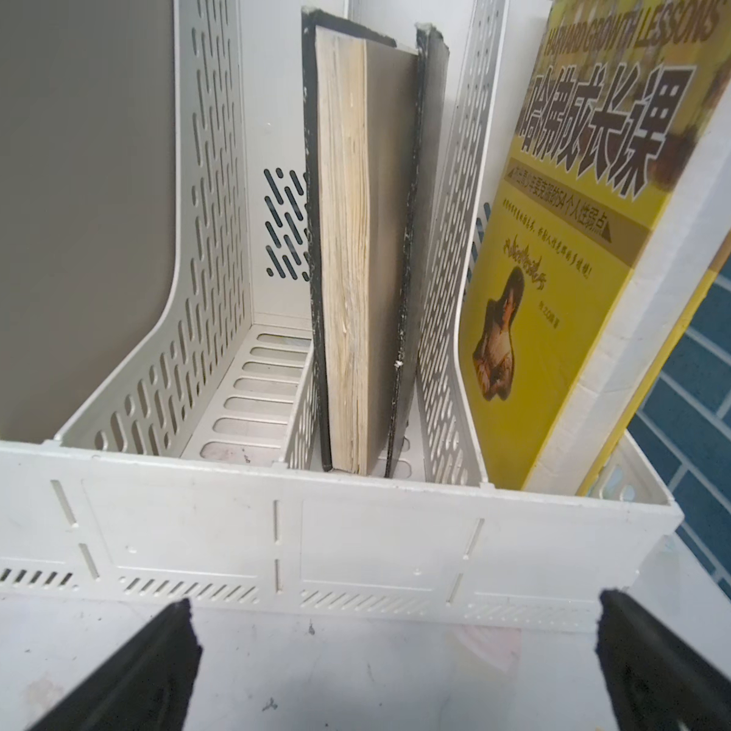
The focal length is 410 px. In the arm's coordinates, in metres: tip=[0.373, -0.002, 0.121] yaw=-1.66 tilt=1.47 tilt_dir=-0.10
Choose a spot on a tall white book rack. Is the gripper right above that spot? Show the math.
Tall white book rack: pixel (276, 524)
Where the gripper would land: below the picture
Offset right in the picture ≈ -0.041 m
Offset up in the picture ≈ 0.062 m
Picture right, in the arm's axes = (cos(yaw), sin(yaw)) = (cos(-1.66), sin(-1.66)) = (-0.089, -0.996)
Picture up, in the arm's axes = (-sin(yaw), cos(yaw)) = (0.996, -0.089)
Move = offset right × picture right + offset up × picture up = -0.041 × (-0.089, -0.996) + 0.062 × (0.996, -0.089) = (0.065, 0.035) m
Target = tip + move = (0.373, -0.002) + (0.065, 0.035) = (0.438, 0.033) m
Distance to move = √(0.065² + 0.035²) = 0.074 m
Lined up (within 0.02 m)? 0.074 ≥ 0.02, so no
